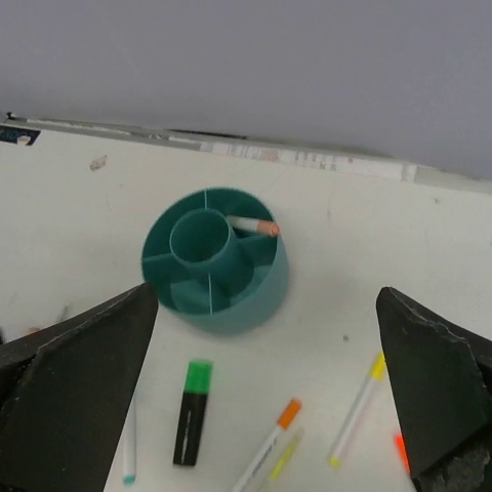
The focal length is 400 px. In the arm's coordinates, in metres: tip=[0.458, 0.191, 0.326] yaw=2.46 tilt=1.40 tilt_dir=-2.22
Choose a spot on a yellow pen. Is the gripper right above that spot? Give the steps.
Yellow pen: at (292, 446)
Where the gripper would land: (333, 409)
Offset right in the image ≈ -0.042 m
Offset up in the image ≈ -0.034 m
Image right, in the arm's axes = (cos(yaw), sin(yaw)) = (cos(2.46), sin(2.46)) = (-0.777, 0.630)
Image up, in the arm's axes = (-sin(yaw), cos(yaw)) = (-0.630, -0.777)
Move = offset right * image right + offset up * image up = -0.042 * (-0.777, 0.630) + (-0.034) * (-0.630, -0.777) = (0.054, 0.000) m
Goal = tip + move = (0.458, 0.191) + (0.054, 0.000) = (0.512, 0.191) m
Length of the move = sqrt(0.054^2 + 0.000^2) = 0.054 m
Lined up (within 0.02 m)? 0.054 >= 0.02, so no
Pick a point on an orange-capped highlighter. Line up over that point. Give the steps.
Orange-capped highlighter: at (294, 405)
Where the gripper would land: (333, 409)
Offset right in the image ≈ -0.039 m
Offset up in the image ≈ 0.004 m
Image right, in the arm's axes = (cos(yaw), sin(yaw)) = (cos(2.46), sin(2.46)) = (-0.777, 0.630)
Image up, in the arm's axes = (-sin(yaw), cos(yaw)) = (-0.630, -0.777)
Move = offset right * image right + offset up * image up = -0.039 * (-0.777, 0.630) + 0.004 * (-0.630, -0.777) = (0.028, -0.028) m
Goal = tip + move = (0.458, 0.191) + (0.028, -0.028) = (0.486, 0.163) m
Length of the move = sqrt(0.028^2 + (-0.028)^2) = 0.040 m
Lined up to begin with (within 0.02 m)? 0.040 >= 0.02, so no
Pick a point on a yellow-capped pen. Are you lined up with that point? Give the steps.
Yellow-capped pen: at (376, 373)
Where the gripper would land: (333, 409)
Offset right in the image ≈ 0.047 m
Offset up in the image ≈ 0.034 m
Image right, in the arm's axes = (cos(yaw), sin(yaw)) = (cos(2.46), sin(2.46)) = (-0.777, 0.630)
Image up, in the arm's axes = (-sin(yaw), cos(yaw)) = (-0.630, -0.777)
Move = offset right * image right + offset up * image up = 0.047 * (-0.777, 0.630) + 0.034 * (-0.630, -0.777) = (-0.058, 0.003) m
Goal = tip + move = (0.458, 0.191) + (-0.058, 0.003) = (0.400, 0.194) m
Length of the move = sqrt((-0.058)^2 + 0.003^2) = 0.058 m
Lined up (within 0.02 m)? 0.058 >= 0.02, so no
